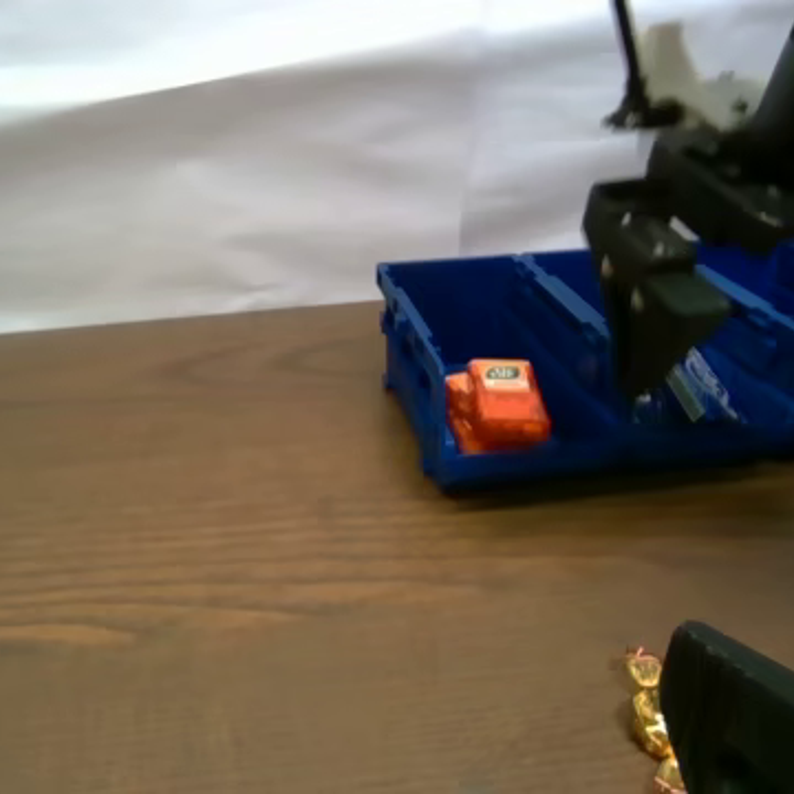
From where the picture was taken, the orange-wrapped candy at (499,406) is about 38.7 cm away.
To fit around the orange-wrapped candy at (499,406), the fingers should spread 3.7 cm.
